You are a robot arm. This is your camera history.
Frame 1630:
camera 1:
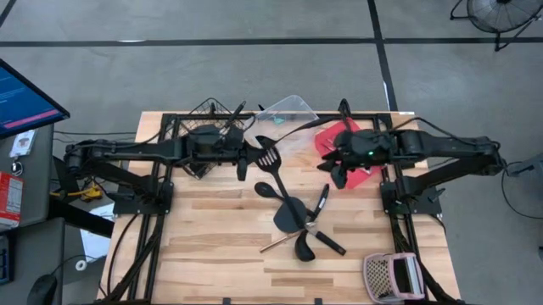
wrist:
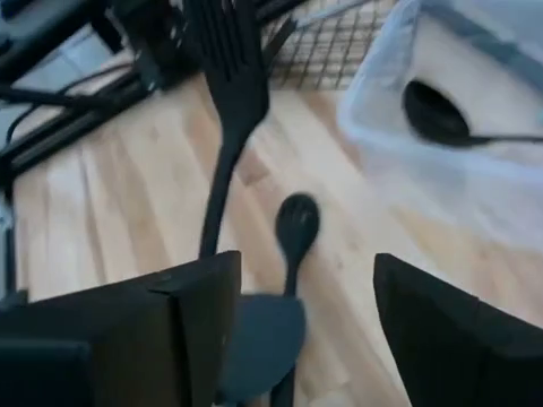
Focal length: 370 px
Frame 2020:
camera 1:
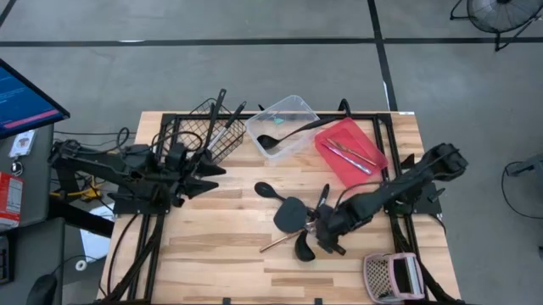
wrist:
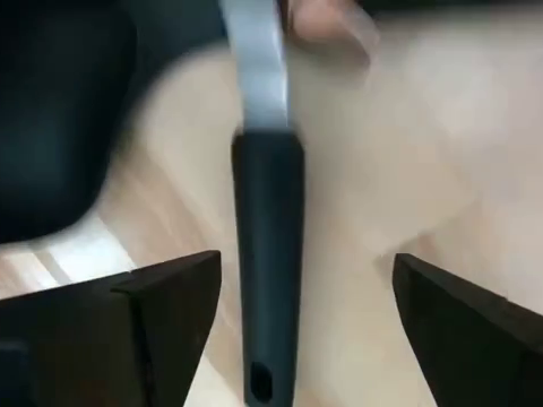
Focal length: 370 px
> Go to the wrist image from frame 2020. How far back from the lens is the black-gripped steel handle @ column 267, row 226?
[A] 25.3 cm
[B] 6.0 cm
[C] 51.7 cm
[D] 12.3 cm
D
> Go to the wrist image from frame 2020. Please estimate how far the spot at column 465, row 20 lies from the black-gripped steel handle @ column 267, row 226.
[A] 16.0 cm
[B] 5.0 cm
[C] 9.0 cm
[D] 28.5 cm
C
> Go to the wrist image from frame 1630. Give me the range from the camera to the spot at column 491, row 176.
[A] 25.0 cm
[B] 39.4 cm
A
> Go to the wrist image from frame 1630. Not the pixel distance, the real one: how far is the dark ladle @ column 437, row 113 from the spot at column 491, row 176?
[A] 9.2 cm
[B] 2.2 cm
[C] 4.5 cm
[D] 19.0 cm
D
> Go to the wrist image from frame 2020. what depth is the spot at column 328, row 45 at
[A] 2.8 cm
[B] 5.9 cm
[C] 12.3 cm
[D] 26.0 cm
C
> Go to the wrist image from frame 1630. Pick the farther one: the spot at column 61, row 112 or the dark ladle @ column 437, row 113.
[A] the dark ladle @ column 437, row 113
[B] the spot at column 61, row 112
B
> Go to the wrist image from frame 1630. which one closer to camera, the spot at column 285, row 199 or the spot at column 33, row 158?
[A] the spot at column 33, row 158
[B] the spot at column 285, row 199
B
